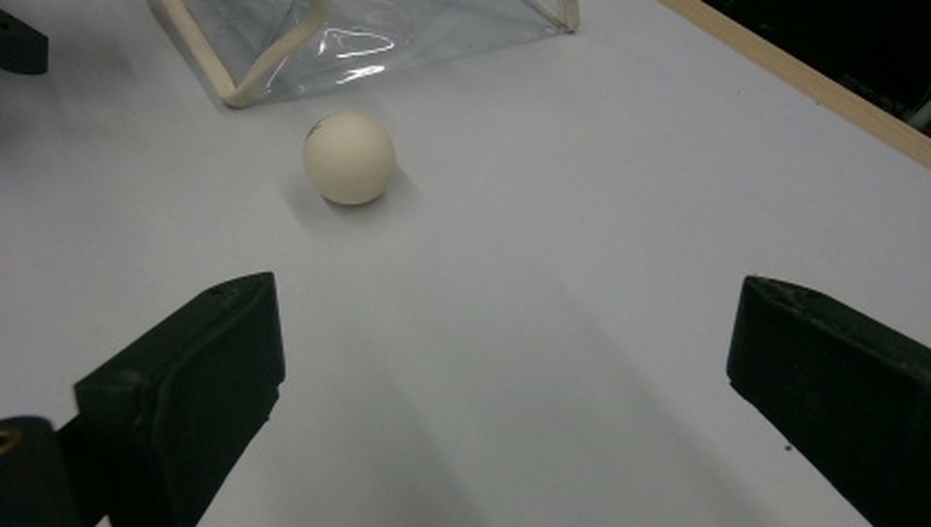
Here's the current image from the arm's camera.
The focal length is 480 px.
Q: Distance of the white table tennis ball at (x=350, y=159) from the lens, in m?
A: I'd say 0.194m.
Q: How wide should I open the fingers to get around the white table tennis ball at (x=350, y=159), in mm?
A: My estimate is 37mm.
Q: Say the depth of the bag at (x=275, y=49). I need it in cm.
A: It's 23.6cm away.
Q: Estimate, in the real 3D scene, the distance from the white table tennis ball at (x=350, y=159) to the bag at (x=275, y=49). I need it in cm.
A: The distance is about 9.0cm.
